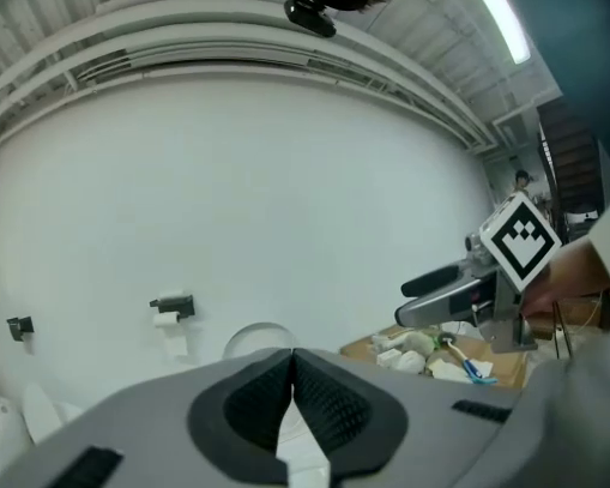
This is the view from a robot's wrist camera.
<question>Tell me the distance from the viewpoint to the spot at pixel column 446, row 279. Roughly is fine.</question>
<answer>Close to 23 cm.</answer>
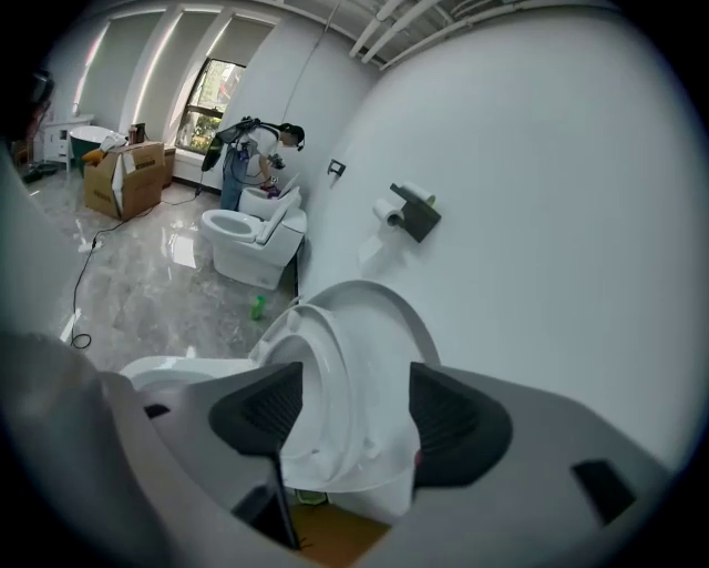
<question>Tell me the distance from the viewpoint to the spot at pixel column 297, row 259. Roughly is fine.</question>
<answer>Close to 164 cm.</answer>
